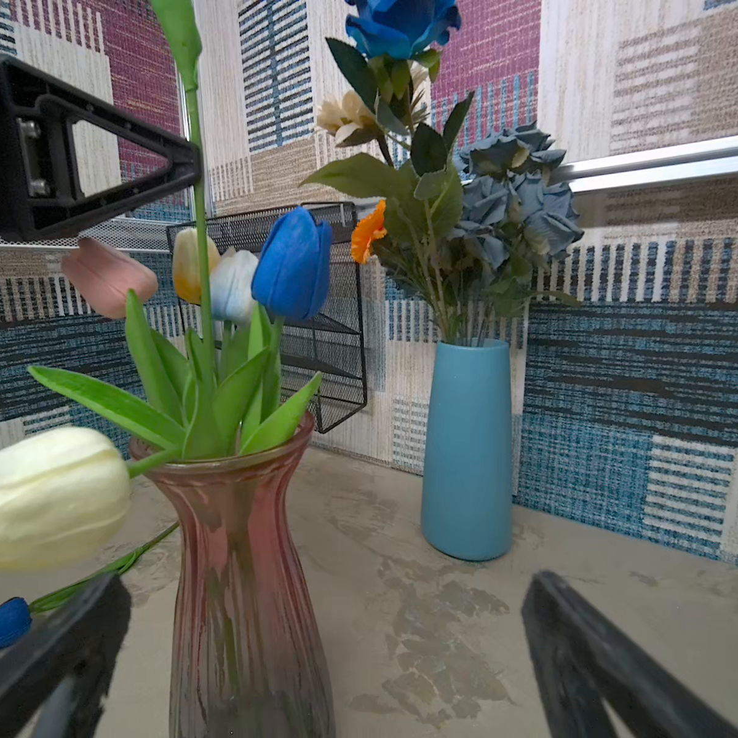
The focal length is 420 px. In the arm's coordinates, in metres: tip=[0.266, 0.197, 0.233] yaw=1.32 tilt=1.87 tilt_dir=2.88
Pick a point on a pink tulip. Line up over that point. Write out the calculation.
Pink tulip: at (109, 275)
Going straight down, the gripper lands: below the image
Gap right in the image ~ -0.112 m
Gap up in the image ~ 0.146 m
Image right, in the arm's axes = (cos(yaw), sin(yaw)) = (cos(1.32), sin(1.32)) = (0.248, 0.969)
Image up, in the arm's axes = (-sin(yaw), cos(yaw)) = (-0.969, 0.248)
Move = gap right * image right + gap up * image up = -0.112 * (0.248, 0.969) + 0.146 * (-0.969, 0.248) = (-0.169, -0.072) m
Goal = tip + move = (0.266, 0.197) + (-0.169, -0.072) = (0.097, 0.125) m
Distance to move = sqrt((-0.169)**2 + (-0.072)**2) = 0.184 m
Already lined up (within 0.02 m)? 0.184 >= 0.02, so no
